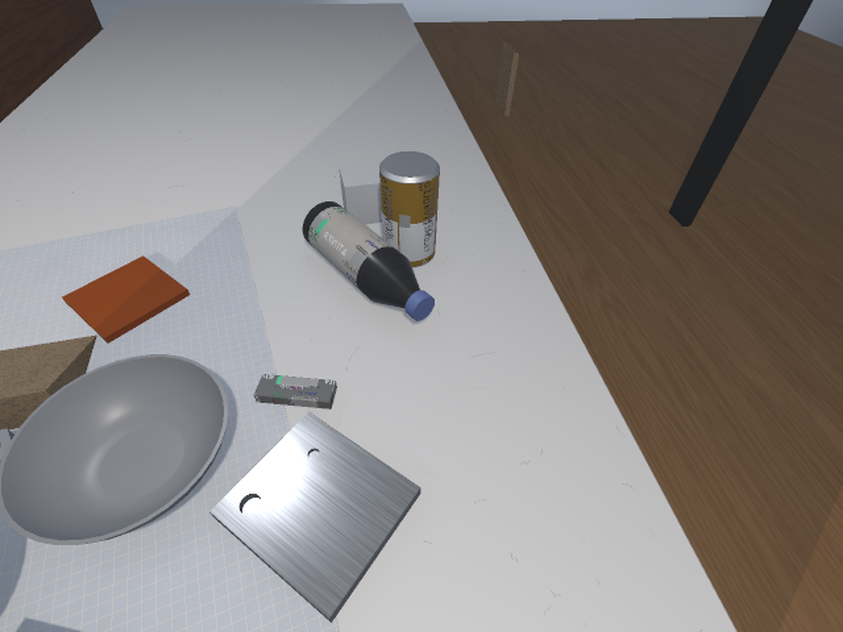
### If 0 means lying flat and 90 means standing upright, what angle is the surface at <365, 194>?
90 degrees

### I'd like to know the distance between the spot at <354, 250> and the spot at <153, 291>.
23.1cm

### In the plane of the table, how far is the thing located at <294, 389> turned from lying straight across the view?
5 degrees

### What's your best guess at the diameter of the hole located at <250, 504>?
1.6cm

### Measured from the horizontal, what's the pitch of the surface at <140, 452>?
0 degrees

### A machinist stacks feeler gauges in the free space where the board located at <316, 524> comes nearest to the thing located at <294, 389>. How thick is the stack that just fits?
1.1cm

